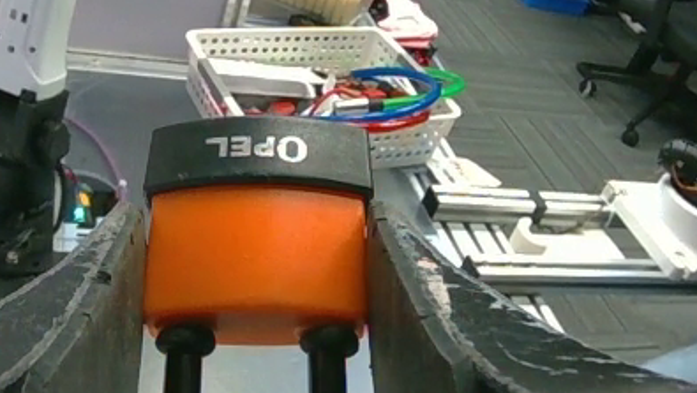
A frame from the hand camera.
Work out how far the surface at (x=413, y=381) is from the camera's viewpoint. Approximately 3.9in.
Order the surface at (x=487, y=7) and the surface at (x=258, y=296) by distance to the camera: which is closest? The surface at (x=258, y=296).
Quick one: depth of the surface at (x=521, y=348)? Approximately 3.3in.
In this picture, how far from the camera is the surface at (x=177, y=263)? Approximately 5.4in.
